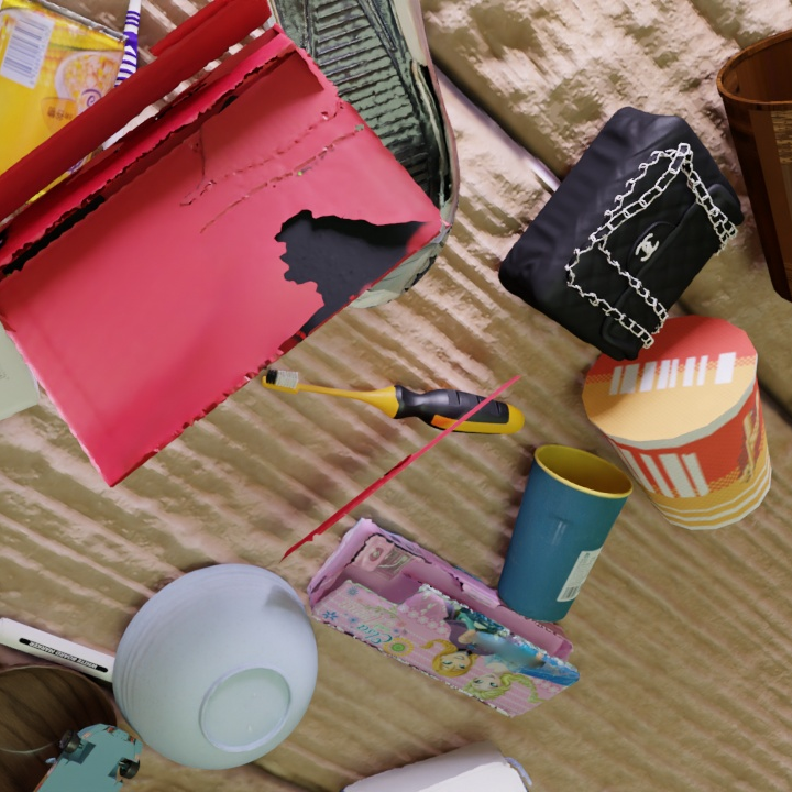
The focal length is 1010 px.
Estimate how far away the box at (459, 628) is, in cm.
78.2
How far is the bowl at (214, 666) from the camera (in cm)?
71.2
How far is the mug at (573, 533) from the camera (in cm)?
77.7
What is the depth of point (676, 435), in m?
0.697
